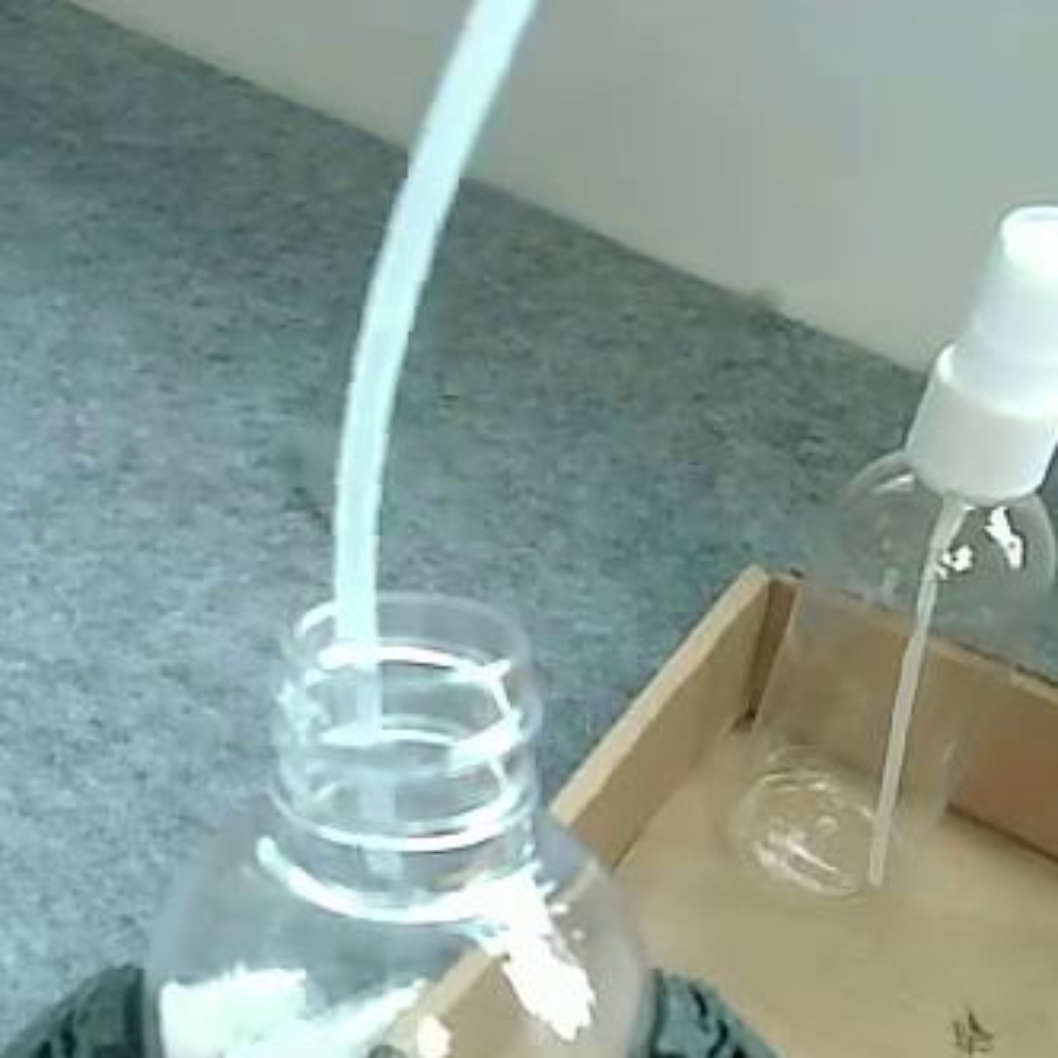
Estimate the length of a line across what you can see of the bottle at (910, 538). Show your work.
Real size ≈ 3.9 cm
Opposite edges: (832, 508), (1046, 590)
Apparent size = √((1046 - 832)² + (590 - 508)²) = 229 px
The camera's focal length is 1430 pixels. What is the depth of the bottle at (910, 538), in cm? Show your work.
Distance from the camera = focal length · real size / apparent size = 1430 · 3.9 / 229 = 24.4 cm
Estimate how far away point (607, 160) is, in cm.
49.5
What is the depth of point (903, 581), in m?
0.250
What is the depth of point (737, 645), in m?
0.313
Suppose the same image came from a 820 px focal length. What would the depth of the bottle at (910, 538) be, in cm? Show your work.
Distance from the camera = focal length · real size / apparent size = 820 · 3.9 / 229 = 14.0 cm
